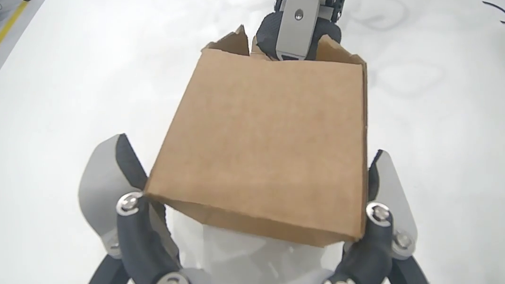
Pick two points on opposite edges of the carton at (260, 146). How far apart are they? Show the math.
Real size ≈ 8.4 cm
Opposite edges: (165, 136), (365, 158)
Size in the image = √((365 − 165)² + (158 − 136)²) = 201 px
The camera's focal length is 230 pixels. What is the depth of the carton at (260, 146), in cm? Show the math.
Depth = focal length × real size ÷ size in the image = 230 × 8.4 ÷ 201 = 9.6 cm
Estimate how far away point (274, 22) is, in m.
0.153
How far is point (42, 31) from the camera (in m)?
0.281
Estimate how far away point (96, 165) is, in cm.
8.5
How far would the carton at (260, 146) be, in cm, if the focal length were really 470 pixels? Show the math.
Depth = focal length × real size ÷ size in the image = 470 × 8.4 ÷ 201 = 19.6 cm
